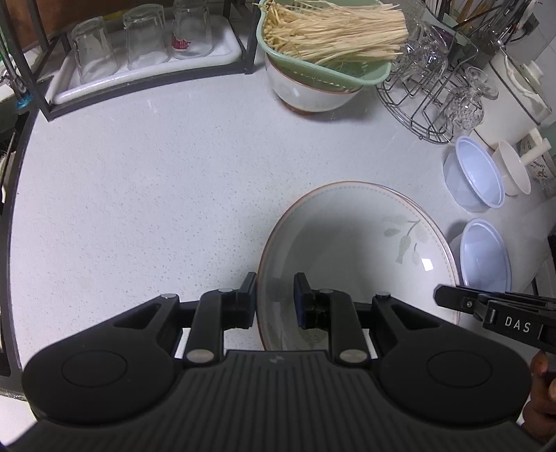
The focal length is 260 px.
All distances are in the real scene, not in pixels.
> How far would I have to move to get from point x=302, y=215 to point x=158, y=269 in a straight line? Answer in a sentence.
The segment joining point x=302, y=215 and point x=158, y=269 has a length of 12.5 centimeters.
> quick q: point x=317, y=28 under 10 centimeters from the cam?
nope
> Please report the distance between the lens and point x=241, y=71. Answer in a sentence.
The camera sees point x=241, y=71 at a depth of 30.4 centimeters.
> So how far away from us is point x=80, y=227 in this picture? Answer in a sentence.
By my estimate, point x=80, y=227 is 19.3 centimeters from the camera.
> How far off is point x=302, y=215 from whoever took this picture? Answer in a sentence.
The distance between the lens and point x=302, y=215 is 18.9 centimeters.
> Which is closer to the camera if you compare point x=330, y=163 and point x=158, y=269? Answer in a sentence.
Of point x=158, y=269 and point x=330, y=163, the one nearer the lens is point x=158, y=269.
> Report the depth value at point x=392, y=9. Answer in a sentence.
The z-distance from the camera to point x=392, y=9 is 18.5 centimeters.
